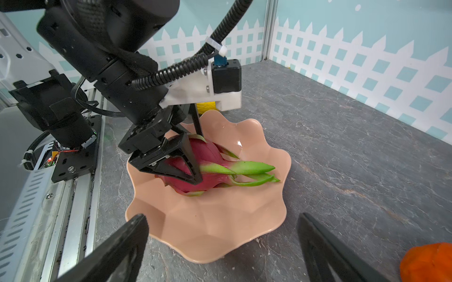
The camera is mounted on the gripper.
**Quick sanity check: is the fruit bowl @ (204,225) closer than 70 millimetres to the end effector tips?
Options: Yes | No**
No

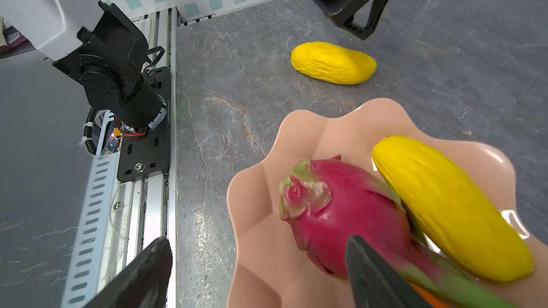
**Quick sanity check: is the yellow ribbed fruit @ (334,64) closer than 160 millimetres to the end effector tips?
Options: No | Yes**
No

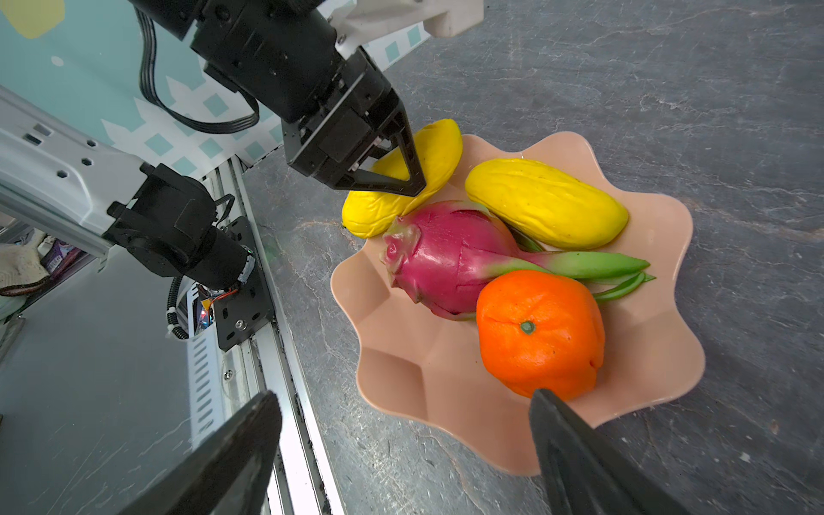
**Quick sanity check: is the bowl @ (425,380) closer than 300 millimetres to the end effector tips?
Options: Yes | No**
Yes

